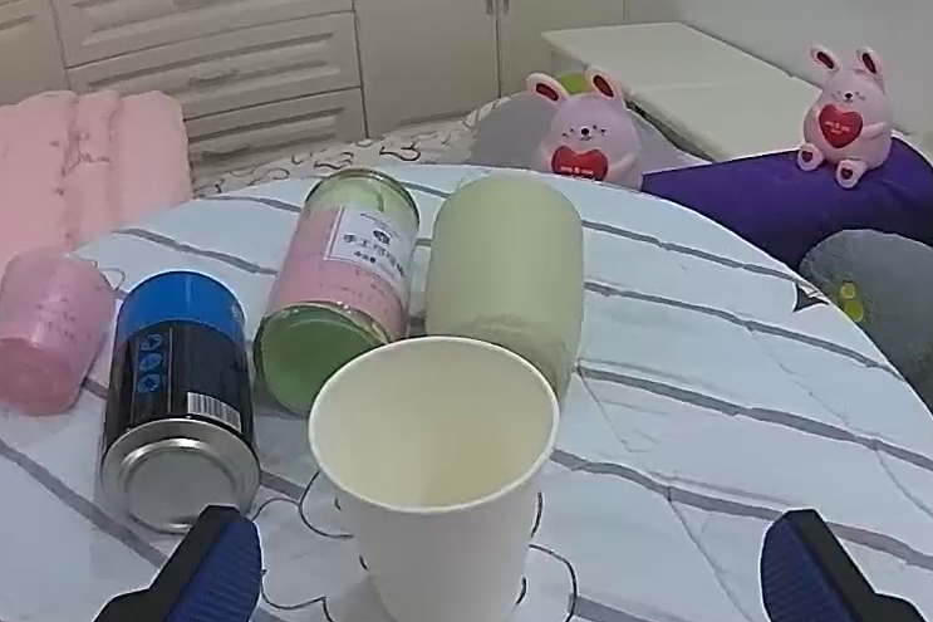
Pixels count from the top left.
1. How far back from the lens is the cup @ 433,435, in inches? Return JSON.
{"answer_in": 10.1}
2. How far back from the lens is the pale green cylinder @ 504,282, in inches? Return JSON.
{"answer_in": 13.0}
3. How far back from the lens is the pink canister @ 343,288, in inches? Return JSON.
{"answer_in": 12.9}
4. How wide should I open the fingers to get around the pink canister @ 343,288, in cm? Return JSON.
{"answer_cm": 6.2}
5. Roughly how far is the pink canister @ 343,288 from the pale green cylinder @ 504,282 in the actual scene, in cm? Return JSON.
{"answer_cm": 6.9}
